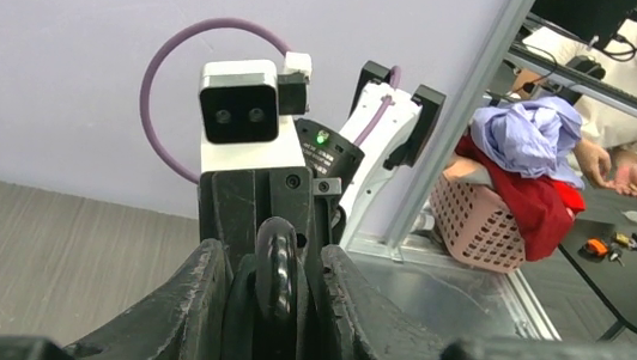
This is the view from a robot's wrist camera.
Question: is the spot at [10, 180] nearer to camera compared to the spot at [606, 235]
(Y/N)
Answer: Y.

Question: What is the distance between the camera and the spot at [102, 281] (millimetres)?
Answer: Approximately 747 millimeters.

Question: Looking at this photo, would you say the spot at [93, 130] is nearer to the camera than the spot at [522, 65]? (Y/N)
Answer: Y.

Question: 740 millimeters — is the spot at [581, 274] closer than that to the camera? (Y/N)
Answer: N.

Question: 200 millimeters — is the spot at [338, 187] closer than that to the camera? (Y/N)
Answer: N.

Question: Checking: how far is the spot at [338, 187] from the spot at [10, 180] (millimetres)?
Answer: Approximately 807 millimeters.

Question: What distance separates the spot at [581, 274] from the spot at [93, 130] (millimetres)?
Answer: Approximately 1108 millimeters.

